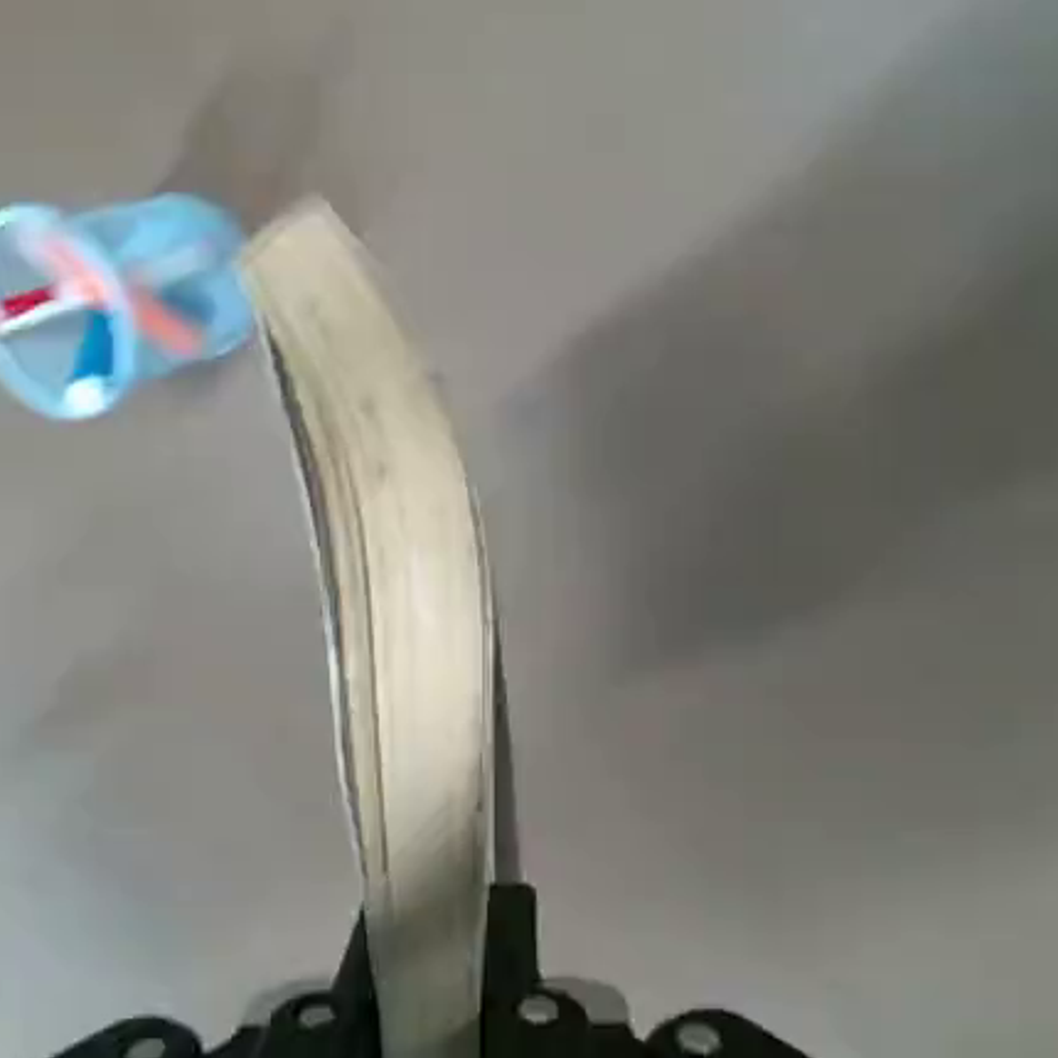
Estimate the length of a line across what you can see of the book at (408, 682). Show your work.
Real span ≈ 2.3 cm
Edge pixels: (332, 694), (497, 669)
Span in the image = sqrt((497 - 332)^2 + (694 - 669)^2) = 167 px
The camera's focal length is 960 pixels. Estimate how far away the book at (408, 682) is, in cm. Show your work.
Distance from the camera = focal length * real span / span in the image = 960 * 2.3 / 167 = 13.2 cm
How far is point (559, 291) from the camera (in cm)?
41.9
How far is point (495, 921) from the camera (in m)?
0.13
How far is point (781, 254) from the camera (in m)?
0.38
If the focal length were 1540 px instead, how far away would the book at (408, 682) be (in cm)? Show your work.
Distance from the camera = focal length * real span / span in the image = 1540 * 2.3 / 167 = 21.2 cm
